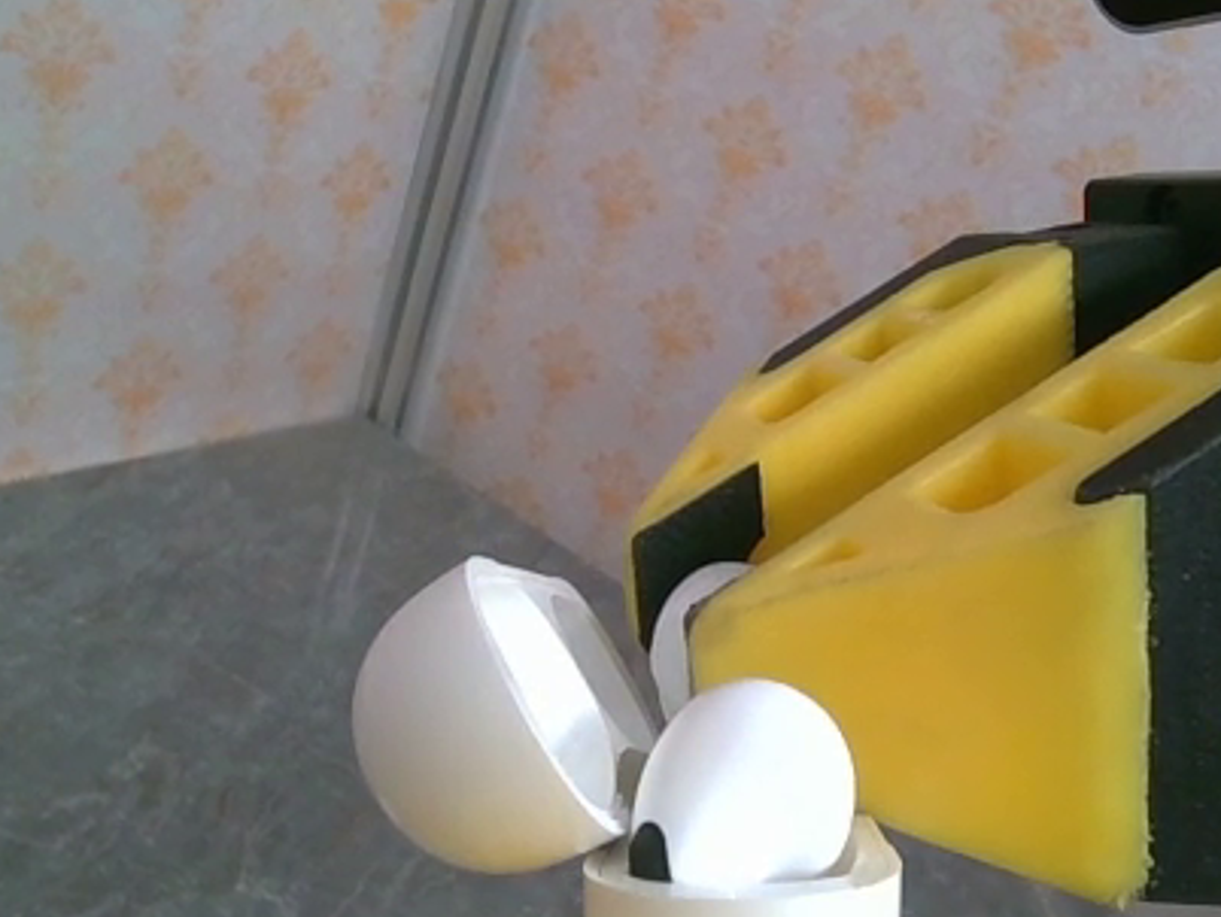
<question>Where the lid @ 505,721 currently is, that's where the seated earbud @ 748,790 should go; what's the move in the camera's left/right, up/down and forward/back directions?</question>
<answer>left: 0.015 metres, up: 0.005 metres, back: 0.004 metres</answer>
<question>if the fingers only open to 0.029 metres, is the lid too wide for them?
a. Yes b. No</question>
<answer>b</answer>
